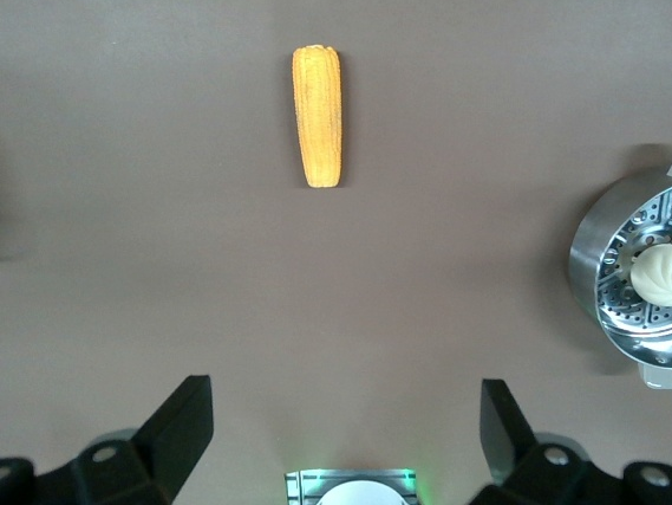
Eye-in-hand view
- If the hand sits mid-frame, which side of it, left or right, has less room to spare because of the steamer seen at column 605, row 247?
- right
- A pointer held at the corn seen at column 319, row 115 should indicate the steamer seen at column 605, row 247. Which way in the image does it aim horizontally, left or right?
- right
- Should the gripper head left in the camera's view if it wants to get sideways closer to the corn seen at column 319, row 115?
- yes
